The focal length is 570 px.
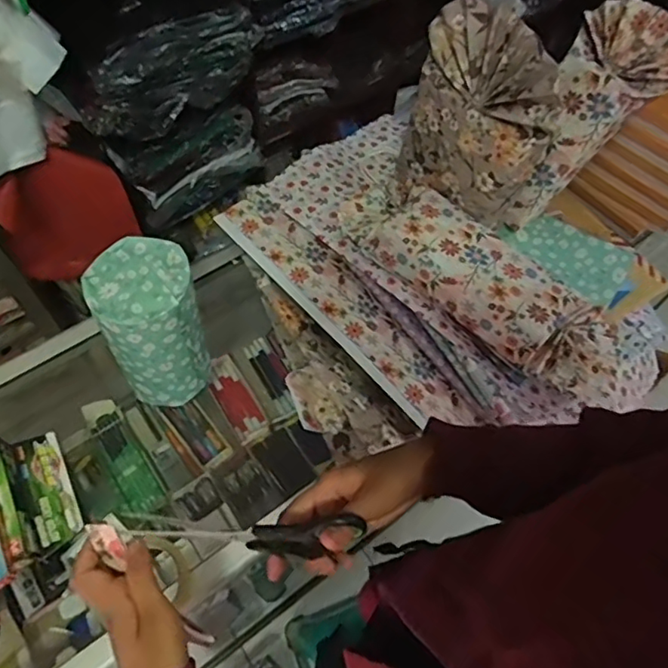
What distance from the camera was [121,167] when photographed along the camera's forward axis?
136.9cm

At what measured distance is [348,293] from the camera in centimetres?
78.0

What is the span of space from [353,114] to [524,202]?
3.928 ft

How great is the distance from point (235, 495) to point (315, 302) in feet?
1.115

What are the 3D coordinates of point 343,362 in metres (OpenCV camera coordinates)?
(0.012, 0.035, 0.740)

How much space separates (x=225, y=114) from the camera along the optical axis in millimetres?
1365

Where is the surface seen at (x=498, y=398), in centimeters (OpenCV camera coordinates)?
(19.8, 7.5, 70.7)

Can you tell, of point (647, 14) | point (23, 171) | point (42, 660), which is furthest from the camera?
point (23, 171)

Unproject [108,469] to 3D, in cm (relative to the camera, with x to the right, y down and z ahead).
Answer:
(-34.7, 20.6, 89.0)

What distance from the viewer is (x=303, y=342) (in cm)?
73.9

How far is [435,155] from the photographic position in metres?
0.772

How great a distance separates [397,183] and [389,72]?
1.024 metres

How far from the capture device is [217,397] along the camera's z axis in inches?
37.51

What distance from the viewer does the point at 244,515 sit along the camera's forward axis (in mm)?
878

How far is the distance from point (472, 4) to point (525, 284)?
1.092ft

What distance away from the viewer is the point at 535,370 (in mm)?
693

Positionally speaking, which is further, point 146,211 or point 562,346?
point 146,211

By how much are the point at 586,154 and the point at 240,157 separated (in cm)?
98.4

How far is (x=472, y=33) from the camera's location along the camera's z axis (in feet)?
2.103

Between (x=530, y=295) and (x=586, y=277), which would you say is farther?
(x=586, y=277)

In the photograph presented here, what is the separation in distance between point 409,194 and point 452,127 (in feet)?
0.414

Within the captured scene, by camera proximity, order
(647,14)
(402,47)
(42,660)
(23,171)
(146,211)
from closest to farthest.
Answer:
(647,14)
(42,660)
(23,171)
(146,211)
(402,47)

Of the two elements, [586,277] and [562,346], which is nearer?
[562,346]
